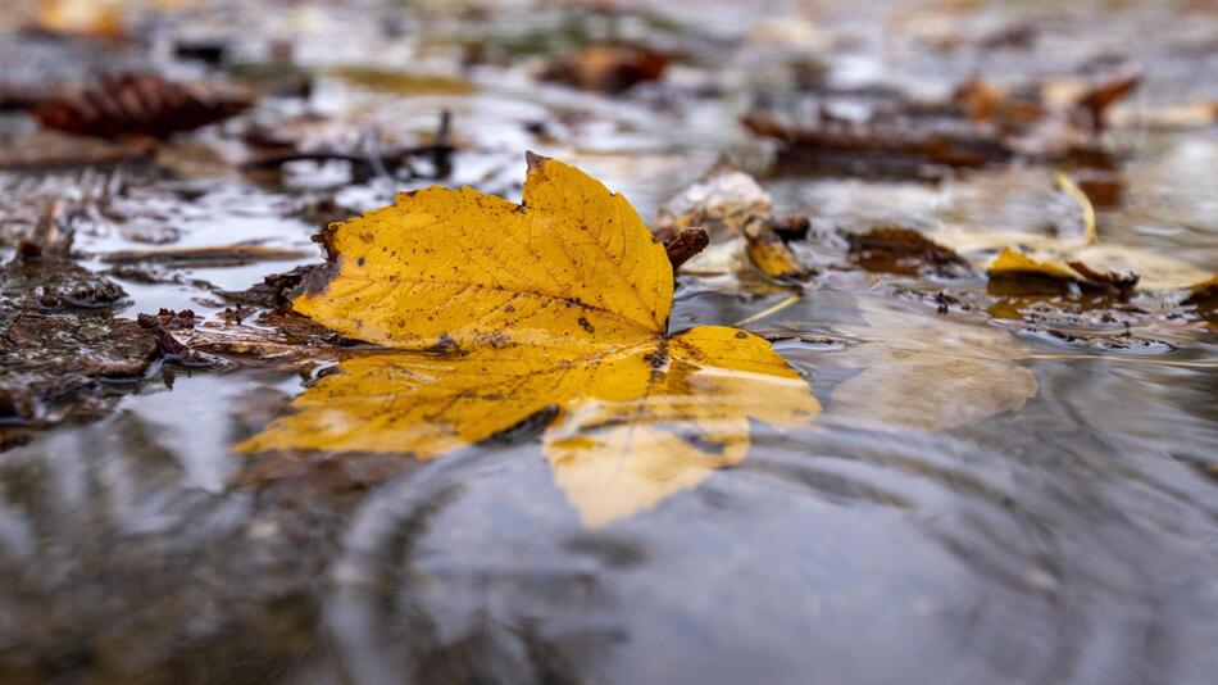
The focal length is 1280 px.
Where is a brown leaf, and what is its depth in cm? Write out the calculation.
Position in the image: (904, 253)
Edges: (846, 239), (968, 266)
Size in pixels = sqrt((968 - 846)^2 + (266 - 239)^2) = 125 px
Actual size: about 3.0 cm
Depth = focal length * actual size / size in pixels = 1280 * 3.0 / 125 = 30.7 cm
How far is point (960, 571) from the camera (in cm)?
17.9
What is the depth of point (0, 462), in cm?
19.4
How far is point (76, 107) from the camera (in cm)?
42.5
